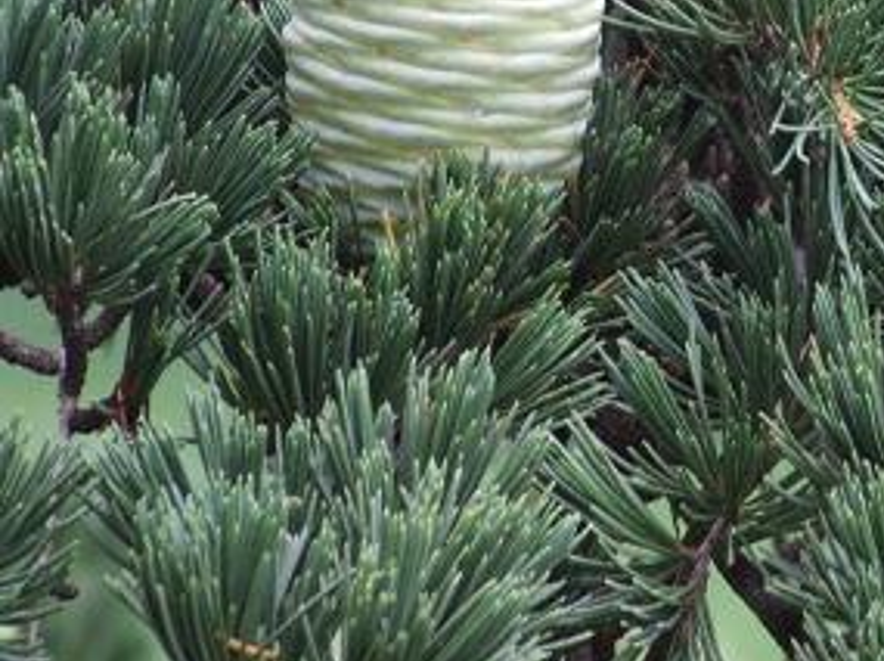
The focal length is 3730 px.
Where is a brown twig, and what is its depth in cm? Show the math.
Location: (69, 358)
Edges: (69, 436), (72, 290)
Span in pixels = √((72 − 69)² + (436 − 290)²) = 146 px
True span ≈ 2.2 cm
Depth = focal length × true span ÷ span in pixels = 3730 × 2.2 ÷ 146 = 56.2 cm
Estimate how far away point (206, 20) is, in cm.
59.9
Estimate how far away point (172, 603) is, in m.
0.511
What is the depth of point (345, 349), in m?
0.558
